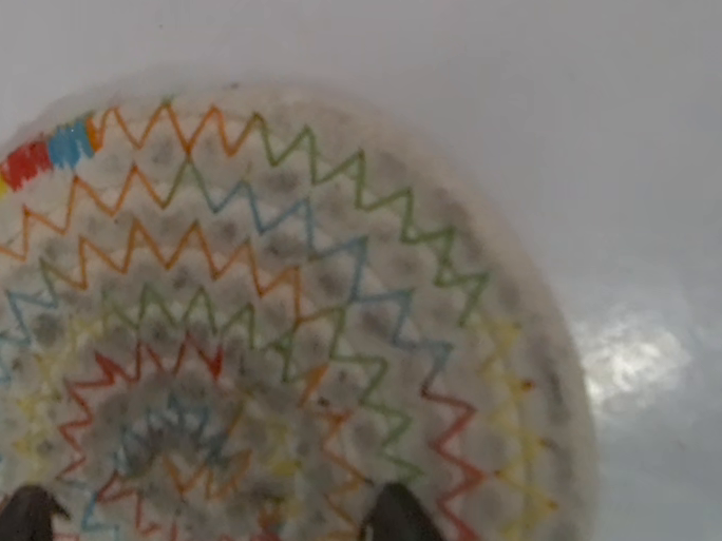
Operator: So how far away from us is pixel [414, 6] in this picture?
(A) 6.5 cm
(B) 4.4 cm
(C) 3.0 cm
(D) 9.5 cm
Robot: D
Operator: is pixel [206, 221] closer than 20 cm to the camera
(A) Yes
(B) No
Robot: A
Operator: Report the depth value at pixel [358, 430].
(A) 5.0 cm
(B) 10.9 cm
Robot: B
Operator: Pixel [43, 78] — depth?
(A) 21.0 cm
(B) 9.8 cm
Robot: B
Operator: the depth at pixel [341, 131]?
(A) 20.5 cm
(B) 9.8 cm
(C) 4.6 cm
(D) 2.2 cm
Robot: B
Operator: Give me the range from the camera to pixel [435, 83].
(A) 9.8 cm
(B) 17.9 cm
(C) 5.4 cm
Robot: A
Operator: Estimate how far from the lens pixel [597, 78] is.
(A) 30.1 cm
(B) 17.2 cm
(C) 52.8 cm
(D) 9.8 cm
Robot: D
